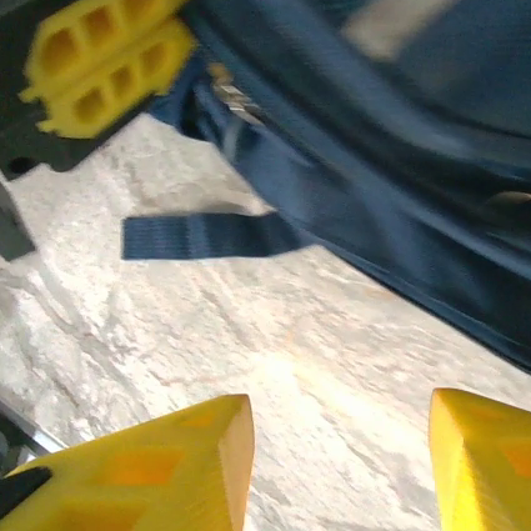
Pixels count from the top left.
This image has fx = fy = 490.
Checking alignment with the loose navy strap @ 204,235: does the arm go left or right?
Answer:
left
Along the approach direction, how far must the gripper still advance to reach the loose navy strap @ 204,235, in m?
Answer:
0.167
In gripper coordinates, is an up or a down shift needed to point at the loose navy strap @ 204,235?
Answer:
down
